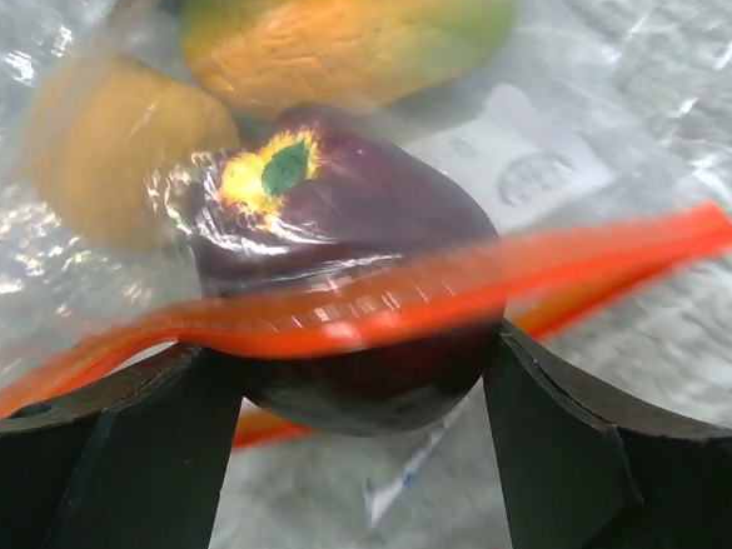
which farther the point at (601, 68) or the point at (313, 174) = The point at (601, 68)
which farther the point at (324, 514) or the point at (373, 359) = The point at (324, 514)
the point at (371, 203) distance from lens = 4.8 inches
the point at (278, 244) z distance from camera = 4.6 inches
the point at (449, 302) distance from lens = 4.8 inches
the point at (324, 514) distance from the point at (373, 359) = 3.6 inches
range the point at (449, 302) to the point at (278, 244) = 1.7 inches
